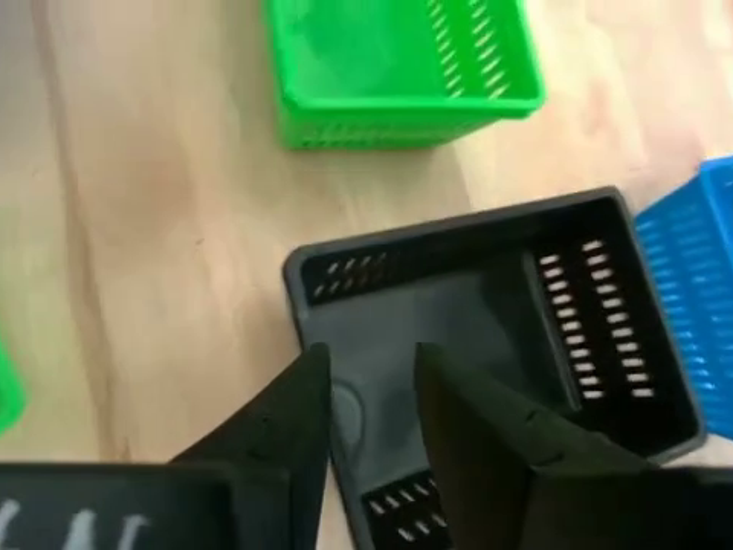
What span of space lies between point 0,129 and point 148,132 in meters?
0.06

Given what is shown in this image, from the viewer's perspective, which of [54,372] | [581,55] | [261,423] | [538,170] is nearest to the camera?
[261,423]

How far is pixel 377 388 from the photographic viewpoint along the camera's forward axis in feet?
0.72

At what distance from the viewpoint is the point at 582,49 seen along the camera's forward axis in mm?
315

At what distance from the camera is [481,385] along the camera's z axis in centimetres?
8.2

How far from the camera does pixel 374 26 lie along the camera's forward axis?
0.854 ft

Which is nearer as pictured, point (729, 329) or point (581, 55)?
point (729, 329)

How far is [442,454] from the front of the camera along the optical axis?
0.09m

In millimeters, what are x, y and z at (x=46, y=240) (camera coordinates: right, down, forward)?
(-128, -14, 186)

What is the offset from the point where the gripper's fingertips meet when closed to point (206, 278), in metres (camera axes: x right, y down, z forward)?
(-0.070, -0.017, 0.097)

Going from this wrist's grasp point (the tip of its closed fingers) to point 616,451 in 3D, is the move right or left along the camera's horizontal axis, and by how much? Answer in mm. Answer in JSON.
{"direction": "right", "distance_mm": 30}

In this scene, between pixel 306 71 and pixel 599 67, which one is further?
pixel 599 67

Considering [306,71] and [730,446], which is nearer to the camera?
[306,71]

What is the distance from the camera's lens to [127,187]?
201mm

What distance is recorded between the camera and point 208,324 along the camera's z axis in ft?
0.67

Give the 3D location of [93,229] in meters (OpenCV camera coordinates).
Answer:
(-0.112, -0.018, 0.193)

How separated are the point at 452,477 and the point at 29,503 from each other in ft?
0.22

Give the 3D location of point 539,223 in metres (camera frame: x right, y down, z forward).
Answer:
(0.074, -0.022, 0.220)

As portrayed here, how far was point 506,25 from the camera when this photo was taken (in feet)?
0.75

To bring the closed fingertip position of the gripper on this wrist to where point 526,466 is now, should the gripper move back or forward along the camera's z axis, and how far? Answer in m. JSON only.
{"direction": "back", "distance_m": 0.050}

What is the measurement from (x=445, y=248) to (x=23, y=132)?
180 mm

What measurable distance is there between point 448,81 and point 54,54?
186mm

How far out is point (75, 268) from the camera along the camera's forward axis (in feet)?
0.62

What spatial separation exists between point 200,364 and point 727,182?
0.30m

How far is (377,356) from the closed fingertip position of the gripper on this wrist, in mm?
115

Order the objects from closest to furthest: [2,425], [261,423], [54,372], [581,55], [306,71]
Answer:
[261,423], [2,425], [54,372], [306,71], [581,55]
